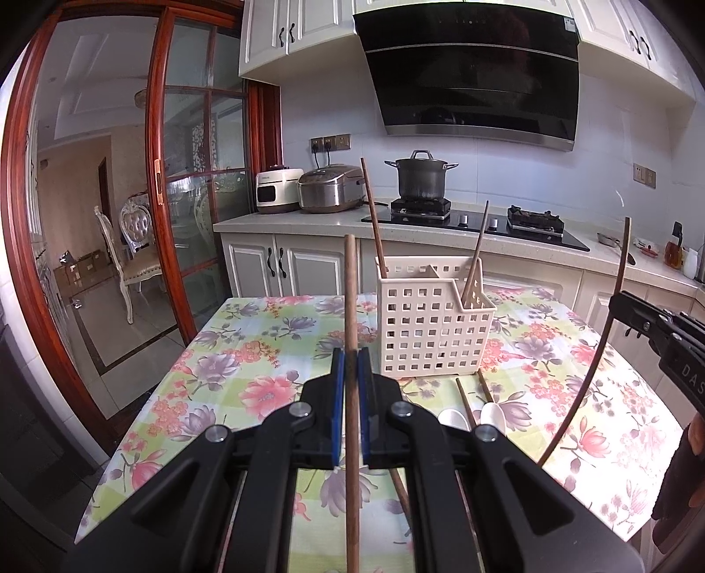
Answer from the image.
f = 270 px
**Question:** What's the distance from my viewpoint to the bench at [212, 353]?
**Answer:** 413 mm.

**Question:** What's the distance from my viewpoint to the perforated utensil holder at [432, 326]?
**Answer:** 312 mm.

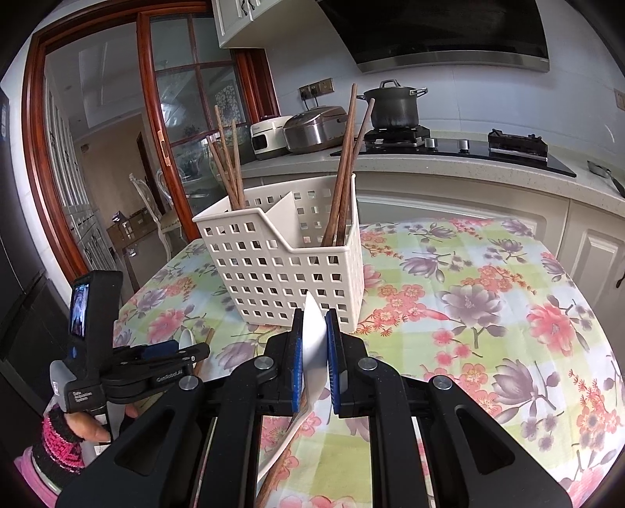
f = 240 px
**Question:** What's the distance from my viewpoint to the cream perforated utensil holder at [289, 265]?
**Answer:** 215 mm.

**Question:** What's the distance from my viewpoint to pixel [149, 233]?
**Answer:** 3919 mm.

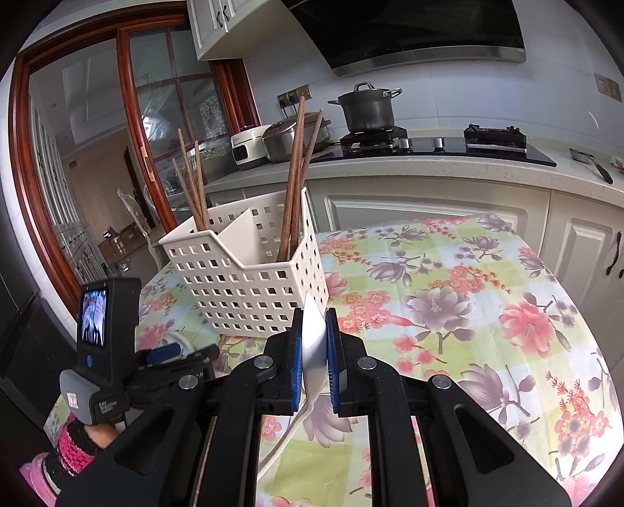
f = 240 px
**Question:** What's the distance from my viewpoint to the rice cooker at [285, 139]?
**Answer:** 1002 mm.

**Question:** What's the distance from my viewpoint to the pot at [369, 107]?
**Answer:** 717 mm.

